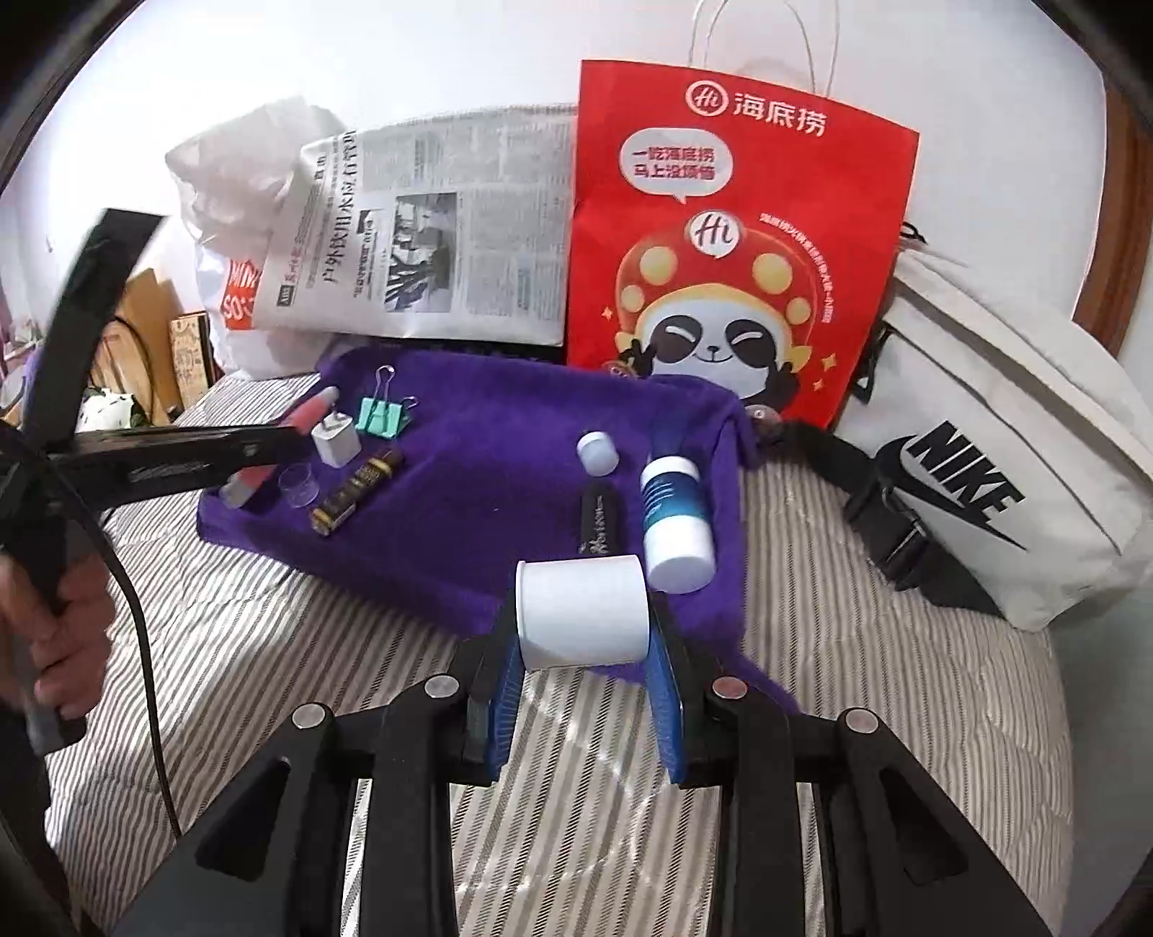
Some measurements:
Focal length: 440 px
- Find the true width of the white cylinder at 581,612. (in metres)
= 0.031
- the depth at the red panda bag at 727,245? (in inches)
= 10.1
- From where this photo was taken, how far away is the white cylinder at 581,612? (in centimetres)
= 10.1
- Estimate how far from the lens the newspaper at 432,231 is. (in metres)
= 0.300
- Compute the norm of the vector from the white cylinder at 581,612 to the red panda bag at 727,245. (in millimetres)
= 265
